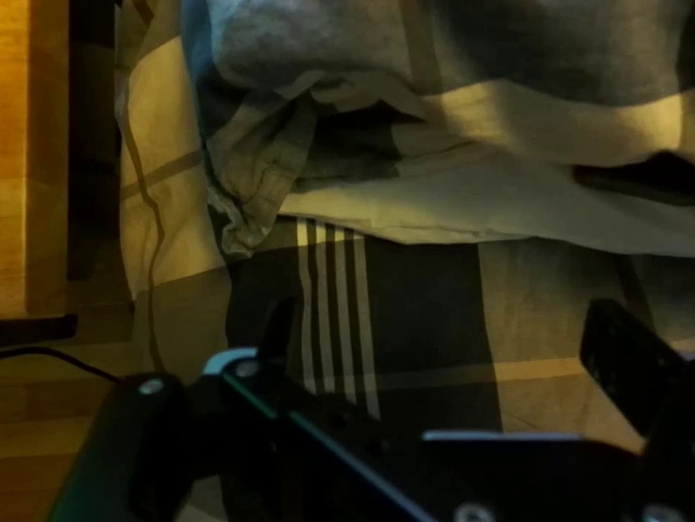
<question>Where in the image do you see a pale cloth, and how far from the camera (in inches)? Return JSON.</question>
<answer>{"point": [449, 203], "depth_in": 10.5}</answer>
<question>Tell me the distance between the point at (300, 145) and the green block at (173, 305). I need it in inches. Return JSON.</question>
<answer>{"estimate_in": null}</answer>
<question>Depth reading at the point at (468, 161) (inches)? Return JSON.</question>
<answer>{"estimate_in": 9.7}</answer>
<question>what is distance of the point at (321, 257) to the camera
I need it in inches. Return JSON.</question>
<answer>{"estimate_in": 11.5}</answer>
